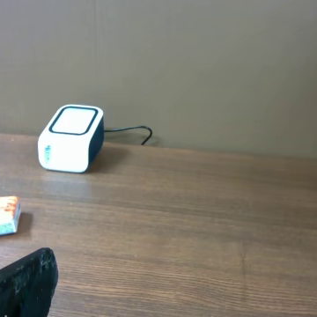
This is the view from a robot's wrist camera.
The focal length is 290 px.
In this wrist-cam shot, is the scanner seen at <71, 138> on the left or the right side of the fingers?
left

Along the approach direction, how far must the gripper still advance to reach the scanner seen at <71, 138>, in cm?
38.3 centimetres

